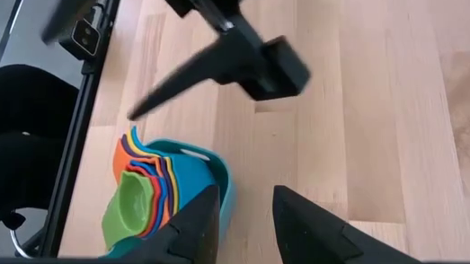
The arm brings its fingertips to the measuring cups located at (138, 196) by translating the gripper 8.4 centimeters left, 8.3 centimeters down and 13.8 centimeters forward.
